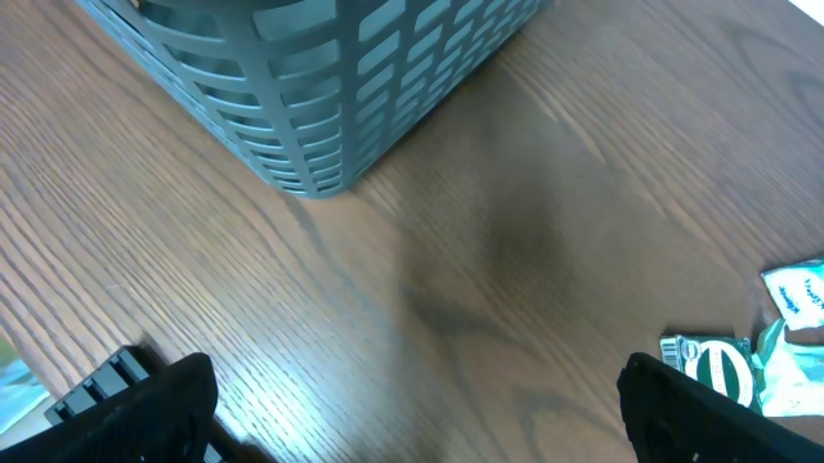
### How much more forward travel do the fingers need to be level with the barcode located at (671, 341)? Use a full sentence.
For the fingertips to be even with the barcode located at (671, 341), the arm must advance 0.194 m.

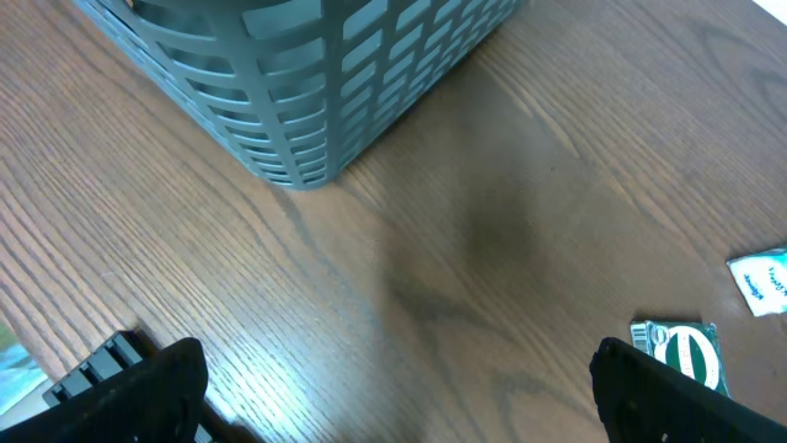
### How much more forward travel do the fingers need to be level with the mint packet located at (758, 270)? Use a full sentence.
For the fingertips to be even with the mint packet located at (758, 270), the arm must advance 0.232 m.

